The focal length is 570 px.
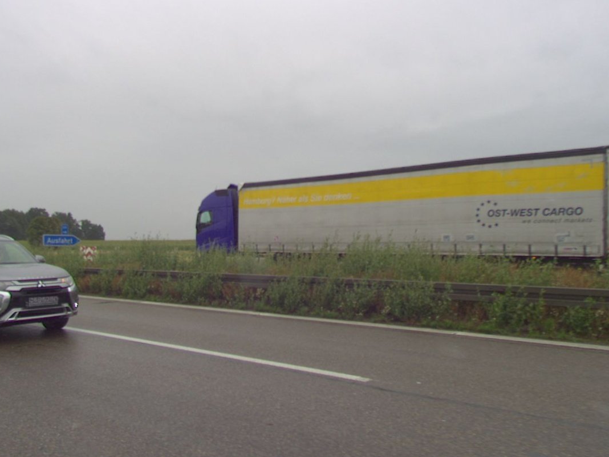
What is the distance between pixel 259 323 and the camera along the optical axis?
1027 centimetres

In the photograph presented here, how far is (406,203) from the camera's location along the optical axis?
64.3 feet

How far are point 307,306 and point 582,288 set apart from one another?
200 inches

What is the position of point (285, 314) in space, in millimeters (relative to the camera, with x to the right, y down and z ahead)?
(-413, 1731, 11880)

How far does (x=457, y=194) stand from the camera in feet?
61.1

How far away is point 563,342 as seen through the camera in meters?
8.75

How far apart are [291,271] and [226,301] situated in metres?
2.23

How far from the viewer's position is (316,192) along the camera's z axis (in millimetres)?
21715

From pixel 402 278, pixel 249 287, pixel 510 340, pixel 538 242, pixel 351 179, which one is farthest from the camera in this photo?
pixel 351 179

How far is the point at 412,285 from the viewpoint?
1072cm

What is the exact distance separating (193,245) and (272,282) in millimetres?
4020

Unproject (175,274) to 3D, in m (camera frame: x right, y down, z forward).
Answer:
(-3.39, 1.16, 14.67)

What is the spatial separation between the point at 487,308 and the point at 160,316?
6181 millimetres

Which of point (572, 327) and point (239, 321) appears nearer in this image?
point (572, 327)

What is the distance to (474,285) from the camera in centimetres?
1007

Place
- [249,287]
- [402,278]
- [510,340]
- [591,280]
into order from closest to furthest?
1. [510,340]
2. [591,280]
3. [402,278]
4. [249,287]

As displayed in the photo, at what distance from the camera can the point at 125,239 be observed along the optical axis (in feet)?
60.2

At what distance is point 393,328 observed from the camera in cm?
1005

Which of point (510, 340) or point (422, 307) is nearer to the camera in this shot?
point (510, 340)

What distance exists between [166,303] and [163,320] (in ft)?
10.7

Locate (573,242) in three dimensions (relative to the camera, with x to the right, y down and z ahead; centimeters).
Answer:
(743, 39, 1666)

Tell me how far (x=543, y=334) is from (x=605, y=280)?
165 centimetres

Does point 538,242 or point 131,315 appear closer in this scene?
point 131,315
